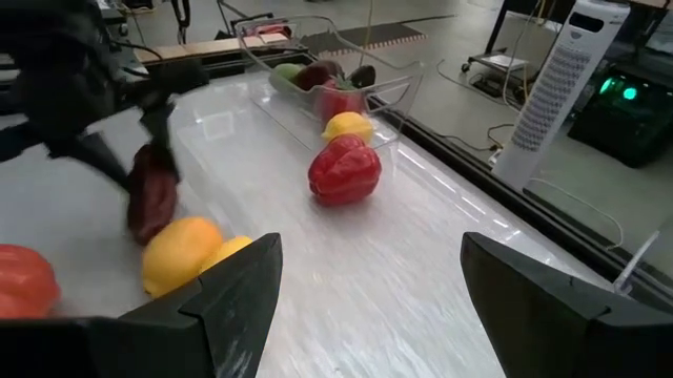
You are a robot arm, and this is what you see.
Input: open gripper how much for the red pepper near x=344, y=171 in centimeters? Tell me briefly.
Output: Looks like 8.0 centimetres.
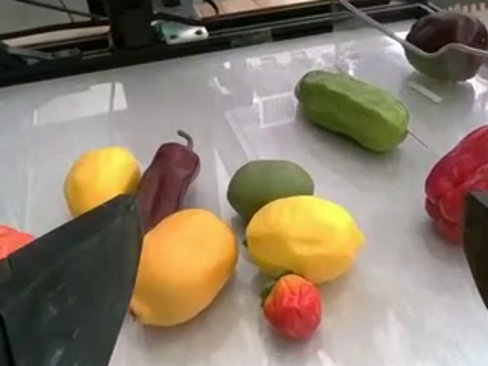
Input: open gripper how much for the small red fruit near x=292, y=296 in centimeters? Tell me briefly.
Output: Looks like 3.1 centimetres.
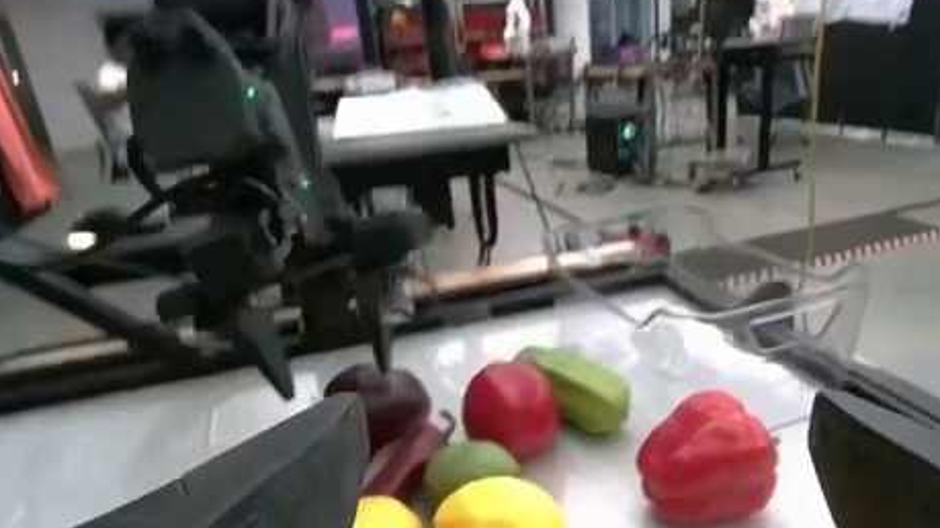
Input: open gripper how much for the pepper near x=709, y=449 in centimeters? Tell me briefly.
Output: Looks like 7.6 centimetres.
